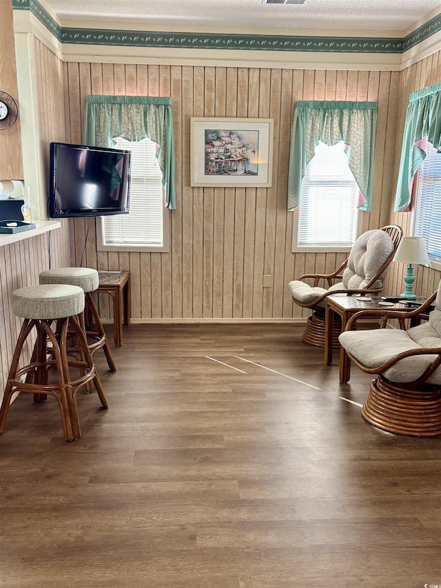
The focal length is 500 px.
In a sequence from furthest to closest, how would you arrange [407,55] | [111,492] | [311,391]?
[407,55]
[311,391]
[111,492]

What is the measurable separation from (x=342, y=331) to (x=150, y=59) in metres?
3.16

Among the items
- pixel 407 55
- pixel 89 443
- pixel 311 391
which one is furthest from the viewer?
pixel 407 55

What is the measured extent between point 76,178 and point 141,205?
0.89 m

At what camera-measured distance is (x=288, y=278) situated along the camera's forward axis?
525 cm

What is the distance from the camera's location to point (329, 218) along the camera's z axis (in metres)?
5.19

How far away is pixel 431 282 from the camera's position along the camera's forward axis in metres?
4.20

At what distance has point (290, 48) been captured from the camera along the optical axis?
188 inches

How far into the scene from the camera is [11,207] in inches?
145

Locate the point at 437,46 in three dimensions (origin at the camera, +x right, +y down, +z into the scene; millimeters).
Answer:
(1804, -2053, 4125)

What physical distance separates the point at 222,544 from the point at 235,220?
357 centimetres

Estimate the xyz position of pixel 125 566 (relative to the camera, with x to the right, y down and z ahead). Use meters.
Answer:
(-0.36, 1.03, 1.89)

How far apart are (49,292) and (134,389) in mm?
1050

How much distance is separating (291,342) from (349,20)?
3.00 metres

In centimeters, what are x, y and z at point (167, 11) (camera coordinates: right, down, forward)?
(-46, -248, 436)

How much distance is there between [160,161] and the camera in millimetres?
4867

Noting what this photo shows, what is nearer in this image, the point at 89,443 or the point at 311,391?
the point at 89,443

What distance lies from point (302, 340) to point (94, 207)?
2290 mm

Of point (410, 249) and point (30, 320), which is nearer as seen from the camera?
point (30, 320)

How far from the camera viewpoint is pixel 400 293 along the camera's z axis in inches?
192

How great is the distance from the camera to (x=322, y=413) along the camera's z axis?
10.5 feet

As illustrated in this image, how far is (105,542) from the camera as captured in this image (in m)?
2.01
